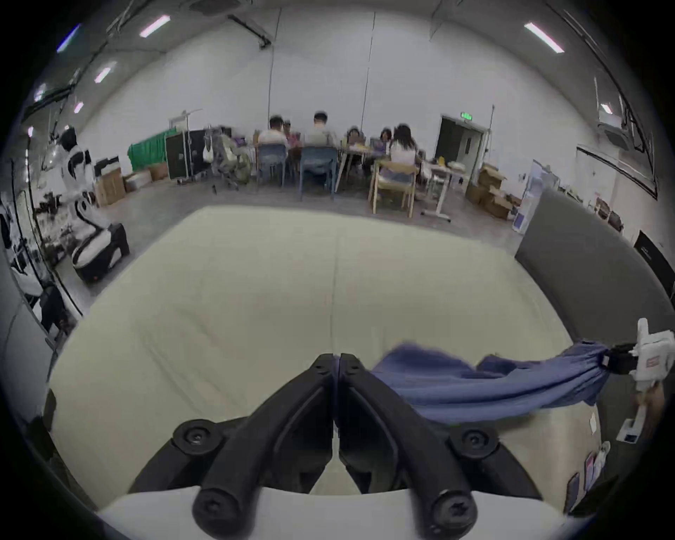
> Looking at this photo, what's the depth of the surface at (218, 234)?
31.0 inches
> how far the surface at (190, 278) from the surface at (172, 289)
2.8 inches
> Find the depth of the surface at (190, 278).
21.4 inches
